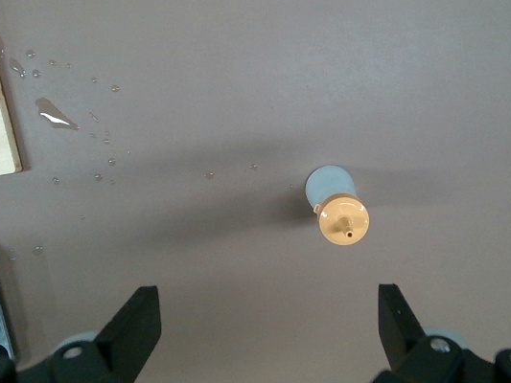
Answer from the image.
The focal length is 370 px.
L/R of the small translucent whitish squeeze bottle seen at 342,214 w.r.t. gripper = right
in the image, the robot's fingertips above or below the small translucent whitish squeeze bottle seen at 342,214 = below
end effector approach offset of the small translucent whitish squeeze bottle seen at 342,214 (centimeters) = 22
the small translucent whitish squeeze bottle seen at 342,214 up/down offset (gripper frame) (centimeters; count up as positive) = -3
